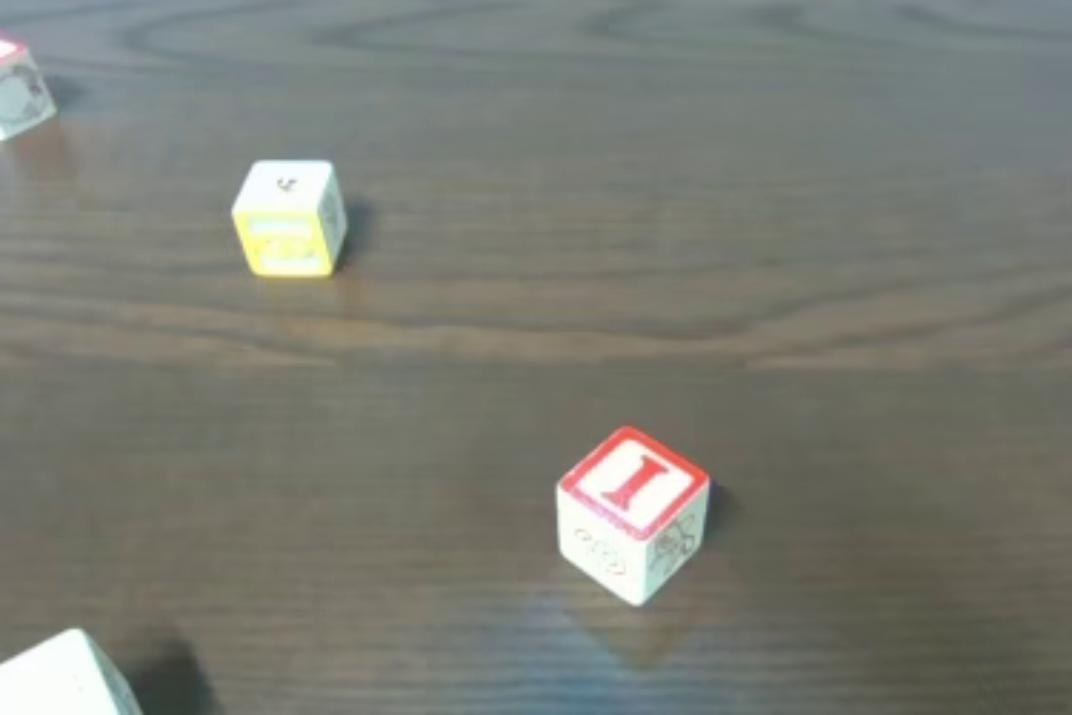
Q: Suppose a robot labels objects in order along a horizontal pass, and the cube at pixel (630, 493) gets an earlier label than the block at pixel (287, 207). Did it start at the right or left?
A: right
Q: Trimming a strip off just one side edge, which side, left or right, would you crop to cut out the cube at pixel (630, 493) but keep the block at pixel (287, 207)?
A: right
